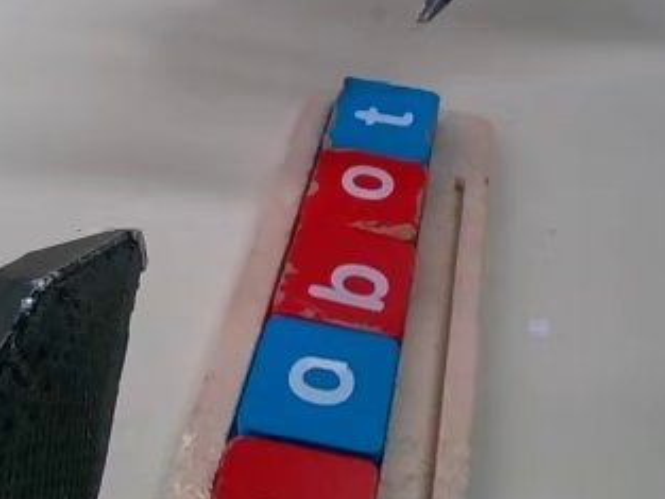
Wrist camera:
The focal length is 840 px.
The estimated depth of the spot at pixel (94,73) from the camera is 10.6 inches.
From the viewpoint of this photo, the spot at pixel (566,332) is 8.6 inches away.
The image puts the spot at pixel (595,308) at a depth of 8.8 inches.
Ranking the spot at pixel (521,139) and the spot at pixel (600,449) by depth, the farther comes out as the spot at pixel (521,139).
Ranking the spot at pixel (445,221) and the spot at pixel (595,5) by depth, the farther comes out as the spot at pixel (595,5).
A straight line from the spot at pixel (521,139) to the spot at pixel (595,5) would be 4.3 inches long.
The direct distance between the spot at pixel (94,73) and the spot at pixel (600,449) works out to 7.4 inches.
